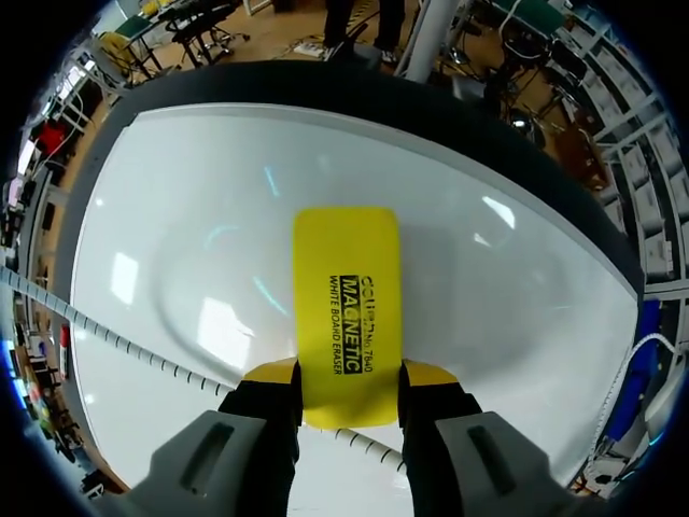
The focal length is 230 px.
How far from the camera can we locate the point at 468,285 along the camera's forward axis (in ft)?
0.422

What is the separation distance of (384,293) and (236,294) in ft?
0.288

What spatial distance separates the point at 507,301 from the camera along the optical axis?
0.128 meters

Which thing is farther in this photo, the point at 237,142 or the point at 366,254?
the point at 237,142

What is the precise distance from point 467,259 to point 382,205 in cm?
6.4

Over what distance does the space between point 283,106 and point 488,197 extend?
0.555 feet

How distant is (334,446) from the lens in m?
0.113

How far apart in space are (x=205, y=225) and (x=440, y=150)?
17.1 centimetres

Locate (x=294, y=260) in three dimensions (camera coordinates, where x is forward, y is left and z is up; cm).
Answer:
(9.3, 2.3, 0.2)

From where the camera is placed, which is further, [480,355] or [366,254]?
[480,355]

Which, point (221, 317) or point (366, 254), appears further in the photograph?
point (221, 317)

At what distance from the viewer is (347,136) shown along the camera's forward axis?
0.452ft

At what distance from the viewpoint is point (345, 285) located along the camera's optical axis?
0.303 feet

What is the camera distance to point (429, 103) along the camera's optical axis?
5.96 inches

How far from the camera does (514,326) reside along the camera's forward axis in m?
0.126

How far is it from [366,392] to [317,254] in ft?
0.210

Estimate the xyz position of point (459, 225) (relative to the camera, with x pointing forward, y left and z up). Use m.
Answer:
(0.133, -0.070, 0.025)

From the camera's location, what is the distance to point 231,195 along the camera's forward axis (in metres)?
0.130

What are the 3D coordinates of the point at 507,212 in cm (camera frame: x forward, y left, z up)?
(13.6, -11.7, 3.8)

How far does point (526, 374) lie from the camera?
122 millimetres

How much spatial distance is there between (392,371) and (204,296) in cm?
11.9
